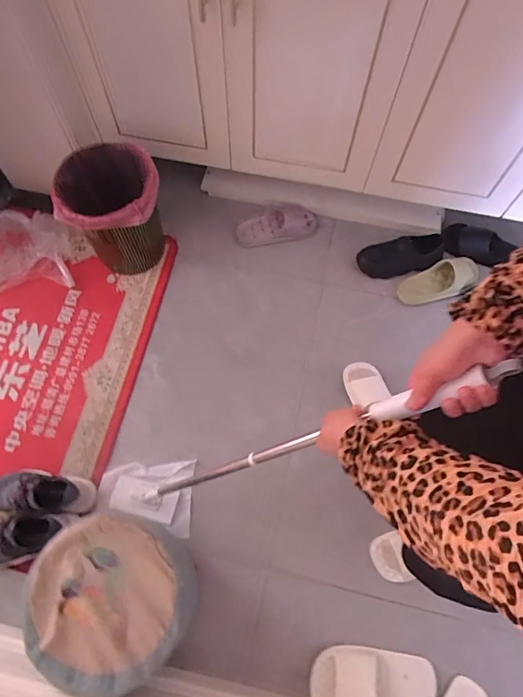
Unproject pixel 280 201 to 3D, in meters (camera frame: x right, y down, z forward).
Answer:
(0.062, -0.475, 1.411)

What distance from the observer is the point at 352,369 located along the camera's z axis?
1.18 meters

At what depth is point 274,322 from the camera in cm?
137.0

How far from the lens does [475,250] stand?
141.7cm

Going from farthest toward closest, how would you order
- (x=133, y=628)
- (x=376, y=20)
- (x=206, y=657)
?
(x=206, y=657) → (x=376, y=20) → (x=133, y=628)

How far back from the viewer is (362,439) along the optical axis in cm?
44.5

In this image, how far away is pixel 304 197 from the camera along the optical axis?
140.0 cm

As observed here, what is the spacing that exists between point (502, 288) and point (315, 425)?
851 millimetres

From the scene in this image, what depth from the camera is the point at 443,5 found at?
0.82 meters

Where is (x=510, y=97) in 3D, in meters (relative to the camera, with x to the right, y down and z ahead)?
(0.538, -0.542, 0.951)

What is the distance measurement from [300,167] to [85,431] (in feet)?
3.09

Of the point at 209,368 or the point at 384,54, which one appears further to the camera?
the point at 209,368

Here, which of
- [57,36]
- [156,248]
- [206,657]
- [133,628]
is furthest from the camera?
[156,248]

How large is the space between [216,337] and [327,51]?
30.13 inches

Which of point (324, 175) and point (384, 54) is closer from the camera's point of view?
point (384, 54)

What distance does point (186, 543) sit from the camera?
1046 millimetres

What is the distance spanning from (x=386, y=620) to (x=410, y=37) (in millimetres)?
1253

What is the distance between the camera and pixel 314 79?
1.00 m

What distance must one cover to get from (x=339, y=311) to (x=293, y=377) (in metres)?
0.26

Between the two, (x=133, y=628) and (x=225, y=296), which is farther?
(x=225, y=296)

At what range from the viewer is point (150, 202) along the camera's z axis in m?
1.10

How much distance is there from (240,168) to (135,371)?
0.68 metres

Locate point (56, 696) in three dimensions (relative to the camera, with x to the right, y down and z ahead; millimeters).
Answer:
(-346, 587, 728)
